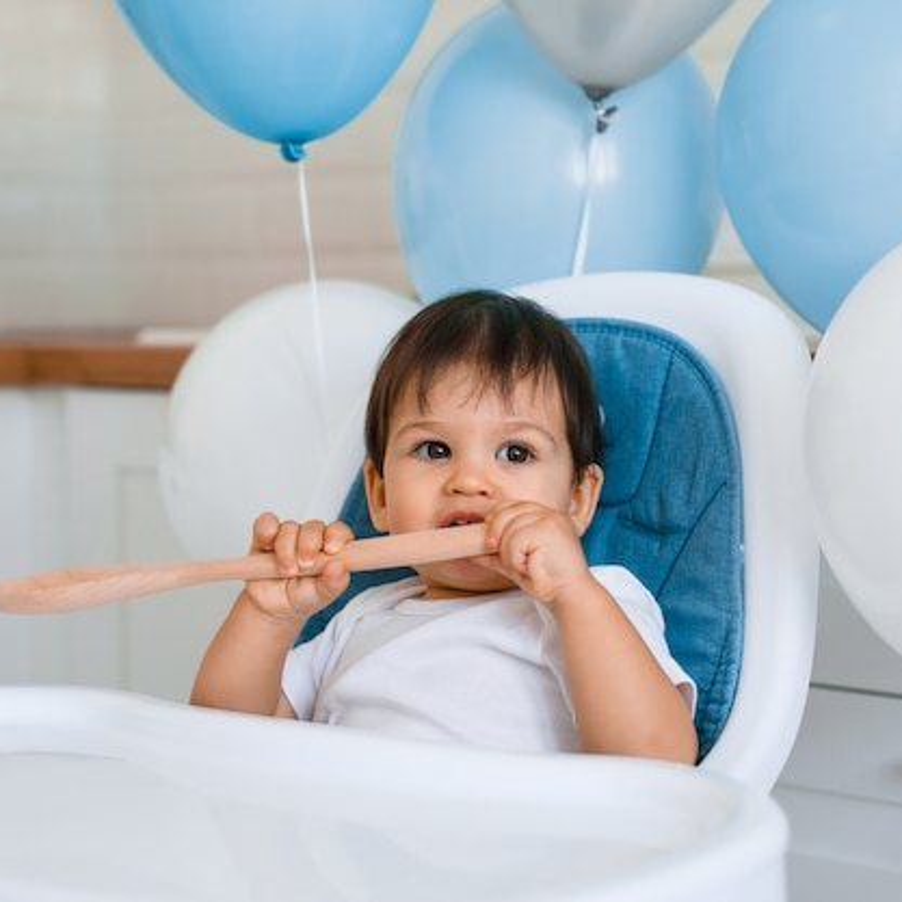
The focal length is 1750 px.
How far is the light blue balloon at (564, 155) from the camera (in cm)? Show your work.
Opposite edges: (393, 161), (715, 161)
Actual span ≈ 29.7 cm
Apparent span = 715 - 393 = 322 px
Depth = focal length × actual span / apparent span = 1750 × 29.7 / 322 = 161.4 cm
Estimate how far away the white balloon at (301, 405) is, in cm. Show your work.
Opposite edges: (319, 282), (220, 557)
Actual span ≈ 27.0 cm
Apparent span = √((319 - 220)² + (557 - 282)²) = 292 px
Depth = focal length × actual span / apparent span = 1750 × 27.0 / 292 = 161.8 cm
